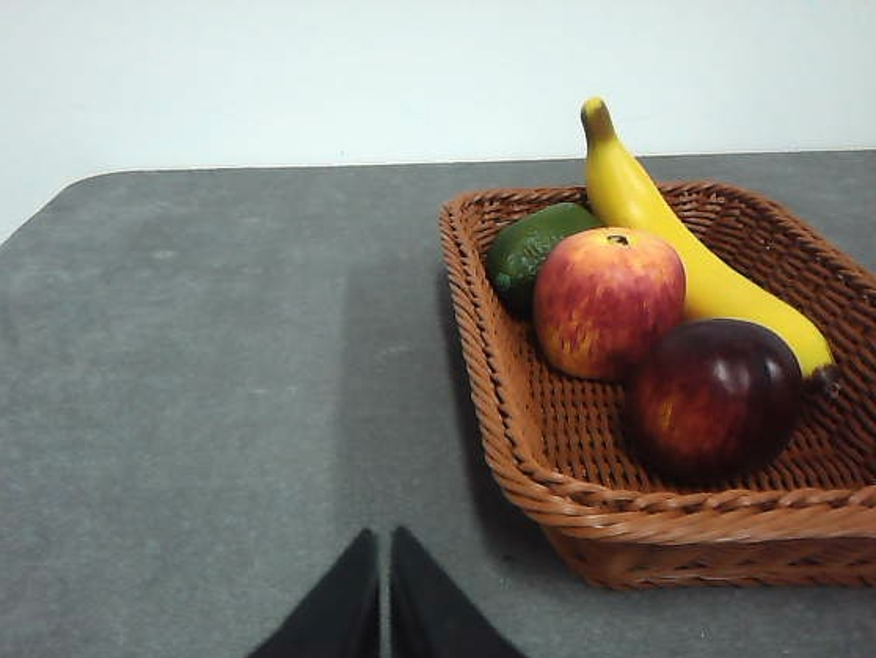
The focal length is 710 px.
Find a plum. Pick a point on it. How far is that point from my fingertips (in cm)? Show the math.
Where the fingertips would meet: at (391, 549), depth: about 12.3 cm
Plum: at (711, 396), depth: about 26.1 cm
Forward = object depth - fingertip depth = 26.1 - 12.3 = 13.8 cm
Right of the fingertips: about 11.8 cm
Down from the fingertips: about -2.3 cm
Straight-line distance = sqrt(forward^2 + right^2 + down^2) = sqrt(13.8^2 + 11.8^2 + (-2.3)^2) = 18.3 cm
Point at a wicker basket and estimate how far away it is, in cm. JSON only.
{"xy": [608, 517], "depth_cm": 20.7}
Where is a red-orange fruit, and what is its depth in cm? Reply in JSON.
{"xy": [608, 299], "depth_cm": 31.9}
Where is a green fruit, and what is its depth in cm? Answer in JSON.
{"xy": [534, 245], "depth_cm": 38.2}
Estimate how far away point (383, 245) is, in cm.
53.2
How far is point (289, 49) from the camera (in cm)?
64.3
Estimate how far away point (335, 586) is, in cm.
9.9
